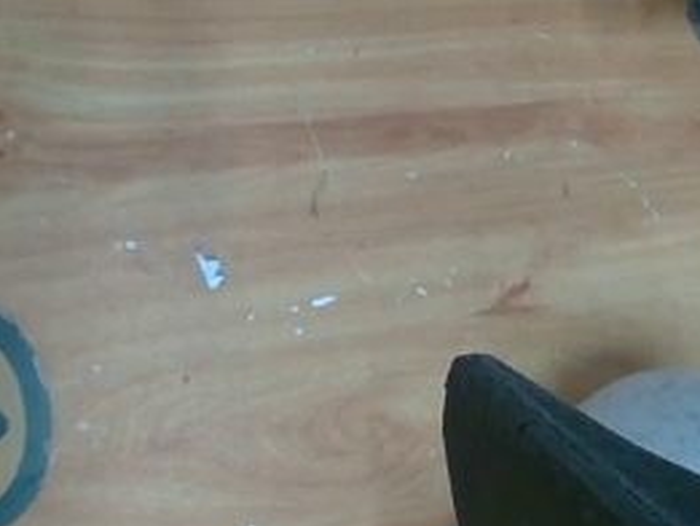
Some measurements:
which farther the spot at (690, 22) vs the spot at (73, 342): spot at (690, 22)
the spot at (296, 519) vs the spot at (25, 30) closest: spot at (25, 30)
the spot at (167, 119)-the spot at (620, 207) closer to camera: spot at (167, 119)
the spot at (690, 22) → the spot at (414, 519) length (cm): 20
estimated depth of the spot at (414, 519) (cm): 42
